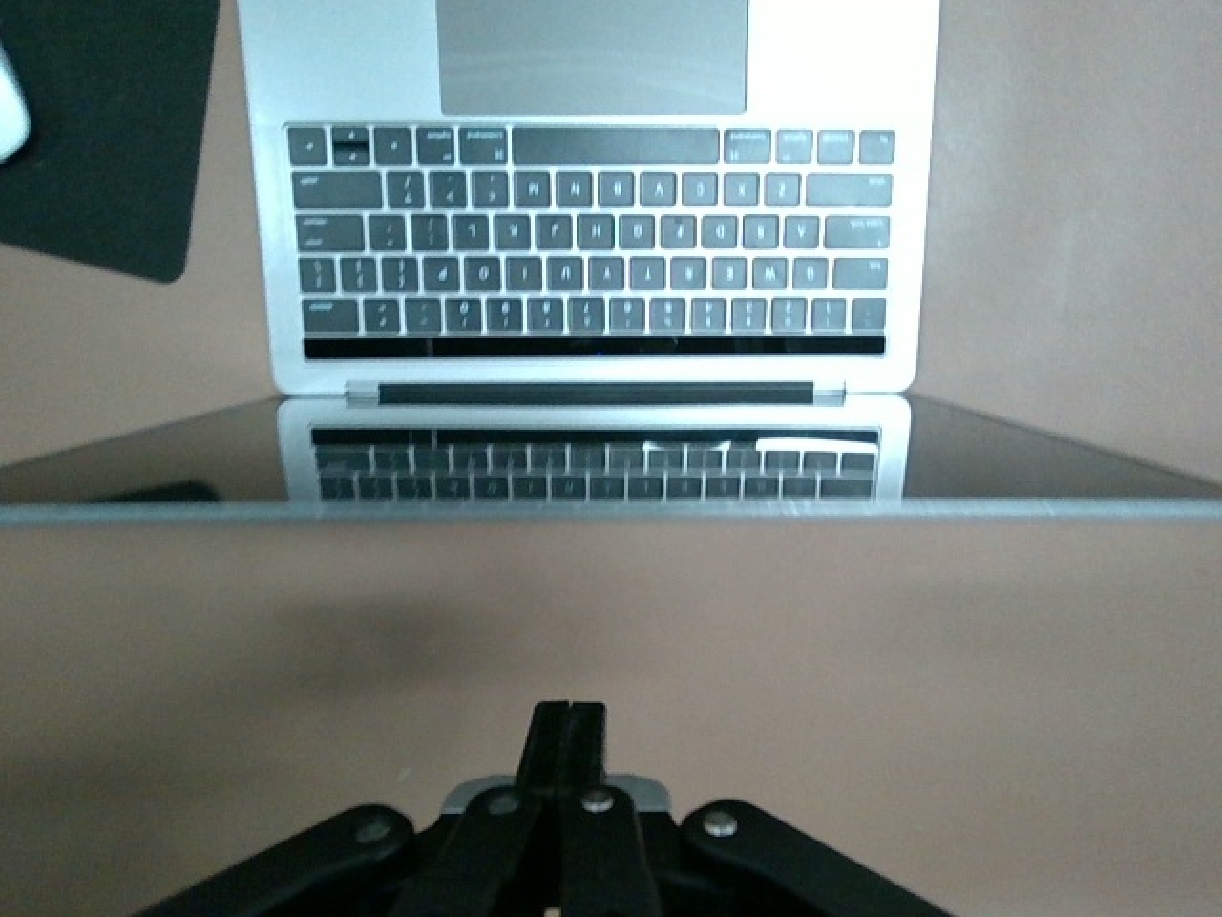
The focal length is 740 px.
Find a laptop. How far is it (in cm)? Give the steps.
Pixel: (638, 209)
Edges: (264, 248), (923, 248)
Apparent size = 923 - 264 = 659 px
Physical size ≈ 30.1 cm
Distance from the camera = focal length * physical size / apparent size = 740 * 30.1 / 659 = 33.8 cm
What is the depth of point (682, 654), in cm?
38.0
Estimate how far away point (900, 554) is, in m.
0.373
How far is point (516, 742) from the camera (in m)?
0.388
